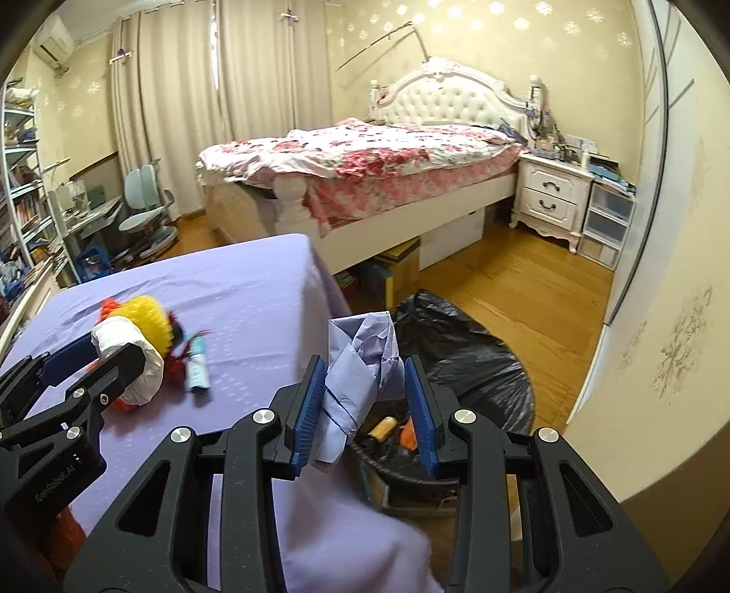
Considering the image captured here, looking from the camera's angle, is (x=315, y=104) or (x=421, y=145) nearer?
(x=421, y=145)

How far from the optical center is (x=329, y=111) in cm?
287.7

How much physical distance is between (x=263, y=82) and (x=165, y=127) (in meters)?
1.12

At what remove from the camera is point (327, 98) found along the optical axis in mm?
2779

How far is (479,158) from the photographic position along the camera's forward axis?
1.20 meters

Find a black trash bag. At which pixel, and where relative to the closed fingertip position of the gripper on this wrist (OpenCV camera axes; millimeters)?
(466,361), offset (151, 65, 274)

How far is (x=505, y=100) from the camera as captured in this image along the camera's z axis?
62.88 inches

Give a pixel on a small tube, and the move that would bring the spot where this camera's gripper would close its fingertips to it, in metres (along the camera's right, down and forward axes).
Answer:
[199,365], offset (-0.144, 0.024, 0.075)

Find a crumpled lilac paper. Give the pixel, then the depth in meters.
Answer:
(361, 365), 0.109 meters

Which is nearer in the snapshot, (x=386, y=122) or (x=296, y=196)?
(x=296, y=196)

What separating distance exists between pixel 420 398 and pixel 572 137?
230.2 centimetres

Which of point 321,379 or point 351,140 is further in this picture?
point 351,140

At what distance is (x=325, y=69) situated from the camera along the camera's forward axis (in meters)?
2.54

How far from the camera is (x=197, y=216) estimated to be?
98.46 inches

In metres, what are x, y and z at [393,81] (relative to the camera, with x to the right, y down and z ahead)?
(0.279, -2.255, 2.346)

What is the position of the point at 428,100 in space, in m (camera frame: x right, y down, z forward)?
(0.570, -1.786, 2.095)

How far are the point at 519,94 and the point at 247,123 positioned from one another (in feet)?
8.46

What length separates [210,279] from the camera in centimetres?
33.8

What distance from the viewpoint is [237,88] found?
2068mm

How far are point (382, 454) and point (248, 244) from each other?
36.9 cm
